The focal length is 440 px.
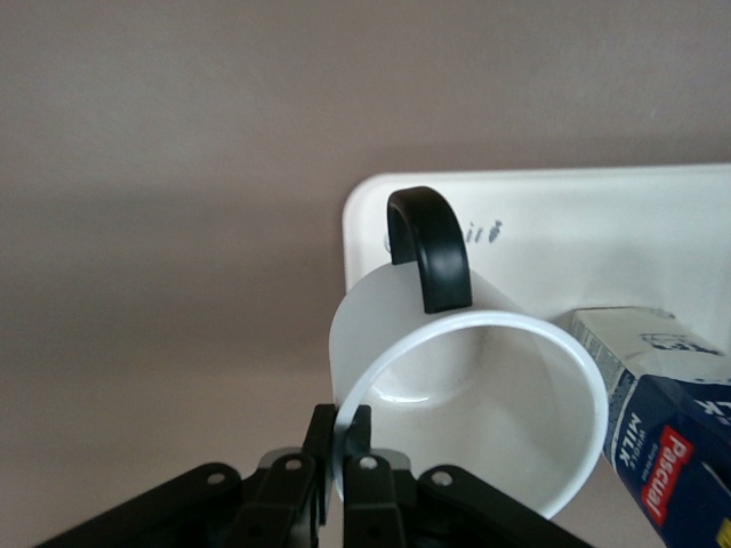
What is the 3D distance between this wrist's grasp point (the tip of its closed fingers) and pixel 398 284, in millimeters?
65

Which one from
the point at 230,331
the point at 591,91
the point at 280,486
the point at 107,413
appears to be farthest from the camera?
the point at 107,413

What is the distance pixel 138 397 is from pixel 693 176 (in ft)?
1.564

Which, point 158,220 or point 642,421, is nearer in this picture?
point 642,421

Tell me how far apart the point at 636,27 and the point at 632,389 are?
0.761 ft

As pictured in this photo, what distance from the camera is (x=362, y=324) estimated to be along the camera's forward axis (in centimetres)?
17.0

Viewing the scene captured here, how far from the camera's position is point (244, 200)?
0.334 metres

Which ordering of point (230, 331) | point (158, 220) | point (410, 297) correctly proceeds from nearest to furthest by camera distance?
point (410, 297), point (158, 220), point (230, 331)

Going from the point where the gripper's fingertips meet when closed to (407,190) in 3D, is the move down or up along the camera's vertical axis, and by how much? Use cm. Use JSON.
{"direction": "up", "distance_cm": 9.2}

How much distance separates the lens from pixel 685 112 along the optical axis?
0.300 meters

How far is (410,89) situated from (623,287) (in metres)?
0.217

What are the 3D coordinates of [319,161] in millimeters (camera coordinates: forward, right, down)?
(323, -36, -86)

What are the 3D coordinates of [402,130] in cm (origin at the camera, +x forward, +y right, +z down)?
(31.4, 2.4, -10.5)

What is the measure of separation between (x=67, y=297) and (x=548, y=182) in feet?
1.288

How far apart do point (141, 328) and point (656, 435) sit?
1.217 ft

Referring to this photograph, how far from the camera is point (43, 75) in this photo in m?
0.316

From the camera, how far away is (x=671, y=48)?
0.289 metres

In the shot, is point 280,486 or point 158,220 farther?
point 158,220

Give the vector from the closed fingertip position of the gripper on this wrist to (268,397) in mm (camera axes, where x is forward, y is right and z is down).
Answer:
(220, -77, 41)

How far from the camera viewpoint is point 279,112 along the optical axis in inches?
12.38

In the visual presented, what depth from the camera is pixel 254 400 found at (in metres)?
0.385

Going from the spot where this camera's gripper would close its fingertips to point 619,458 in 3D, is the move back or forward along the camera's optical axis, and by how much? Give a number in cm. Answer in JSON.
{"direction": "forward", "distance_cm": 8.5}

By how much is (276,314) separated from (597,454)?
0.259 m

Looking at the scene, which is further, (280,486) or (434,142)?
(434,142)

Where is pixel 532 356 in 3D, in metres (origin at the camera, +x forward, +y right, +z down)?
(0.187, 0.069, 0.033)

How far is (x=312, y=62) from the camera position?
30.3cm

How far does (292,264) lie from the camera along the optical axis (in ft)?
1.140
